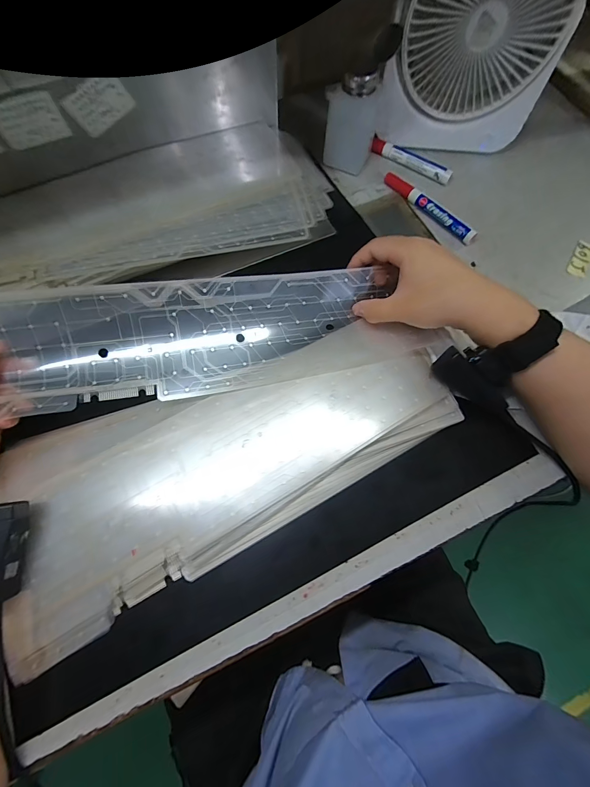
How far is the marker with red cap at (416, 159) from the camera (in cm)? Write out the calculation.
Edges: (372, 142), (450, 179)
Physical size across the line of sight ≈ 11.4 cm
Size in pixels = √((450 - 372)² + (179 - 142)²) = 86 px
Focal length ≈ 320 px
Depth = focal length × physical size / size in pixels = 320 × 11.4 / 86 = 42.4 cm
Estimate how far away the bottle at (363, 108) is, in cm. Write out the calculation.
Edges: (390, 23), (348, 174)
Physical size across the line of sight ≈ 18.7 cm
Size in pixels = √((390 - 348)² + (174 - 23)²) = 157 px
Depth = focal length × physical size / size in pixels = 320 × 18.7 / 157 = 38.1 cm
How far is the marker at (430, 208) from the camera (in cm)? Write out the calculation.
Edges: (385, 175), (472, 241)
Physical size across the line of sight ≈ 13.6 cm
Size in pixels = √((472 - 385)² + (241 - 175)²) = 109 px
Depth = focal length × physical size / size in pixels = 320 × 13.6 / 109 = 39.9 cm
